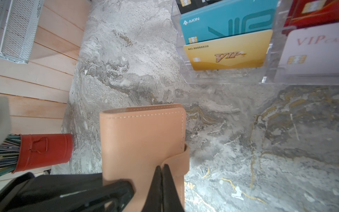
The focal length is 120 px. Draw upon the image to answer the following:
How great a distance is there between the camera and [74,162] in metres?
0.368

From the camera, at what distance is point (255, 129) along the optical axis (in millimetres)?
143

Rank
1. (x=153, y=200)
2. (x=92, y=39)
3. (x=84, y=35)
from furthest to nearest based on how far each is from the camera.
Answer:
(x=84, y=35)
(x=92, y=39)
(x=153, y=200)

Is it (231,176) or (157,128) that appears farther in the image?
(231,176)

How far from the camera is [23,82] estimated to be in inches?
16.41

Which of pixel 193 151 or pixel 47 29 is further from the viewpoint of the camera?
pixel 47 29

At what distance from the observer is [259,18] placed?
0.357 ft

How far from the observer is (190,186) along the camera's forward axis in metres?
0.174

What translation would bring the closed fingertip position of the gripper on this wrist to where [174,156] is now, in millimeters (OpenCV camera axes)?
(12, -8, 9)

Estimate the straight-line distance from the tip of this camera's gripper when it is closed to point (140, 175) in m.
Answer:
0.019

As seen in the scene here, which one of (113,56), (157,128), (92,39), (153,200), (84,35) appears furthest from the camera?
(84,35)

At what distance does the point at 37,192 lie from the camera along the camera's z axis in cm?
9.0

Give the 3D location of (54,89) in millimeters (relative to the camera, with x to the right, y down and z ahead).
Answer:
(-439, -58, 489)

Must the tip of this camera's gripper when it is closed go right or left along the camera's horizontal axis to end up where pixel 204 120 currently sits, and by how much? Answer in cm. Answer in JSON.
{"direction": "right", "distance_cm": 6.6}

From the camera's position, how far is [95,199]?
87mm

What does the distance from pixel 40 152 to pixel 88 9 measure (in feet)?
1.849

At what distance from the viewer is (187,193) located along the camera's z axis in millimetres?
175

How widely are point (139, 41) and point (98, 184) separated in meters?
0.274

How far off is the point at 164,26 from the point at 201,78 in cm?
14.1

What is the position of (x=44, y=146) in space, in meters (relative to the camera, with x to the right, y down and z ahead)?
(-0.334, 0.112, 0.338)

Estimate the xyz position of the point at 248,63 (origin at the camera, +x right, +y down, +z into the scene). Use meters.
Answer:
(0.107, -0.047, 0.145)

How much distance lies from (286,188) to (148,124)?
0.157 metres

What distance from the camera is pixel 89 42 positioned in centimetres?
44.0

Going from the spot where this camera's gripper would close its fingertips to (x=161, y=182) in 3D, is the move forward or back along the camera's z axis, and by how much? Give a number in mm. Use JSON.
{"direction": "back", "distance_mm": 20}

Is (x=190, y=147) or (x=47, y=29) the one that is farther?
(x=47, y=29)

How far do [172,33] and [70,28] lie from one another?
1.671 ft

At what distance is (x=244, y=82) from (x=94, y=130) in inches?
14.19
